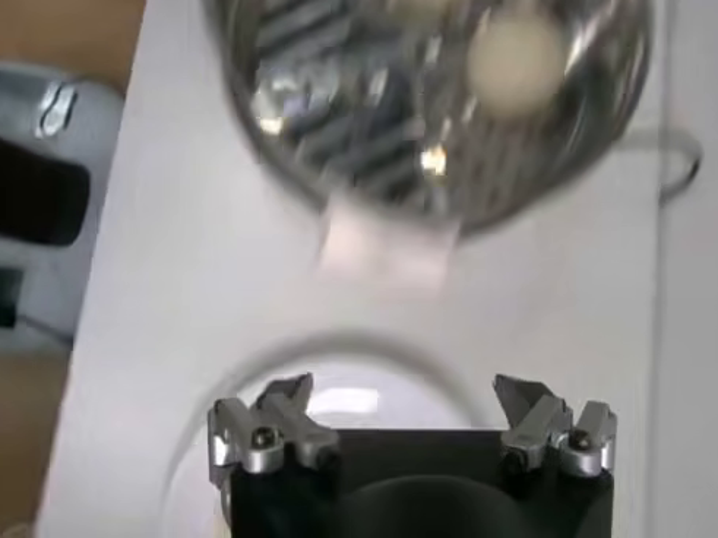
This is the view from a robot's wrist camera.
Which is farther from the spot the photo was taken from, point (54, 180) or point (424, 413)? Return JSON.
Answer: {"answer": "point (54, 180)"}
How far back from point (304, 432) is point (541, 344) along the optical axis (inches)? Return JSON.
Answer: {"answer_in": 13.6}
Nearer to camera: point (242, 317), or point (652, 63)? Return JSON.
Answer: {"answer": "point (242, 317)"}
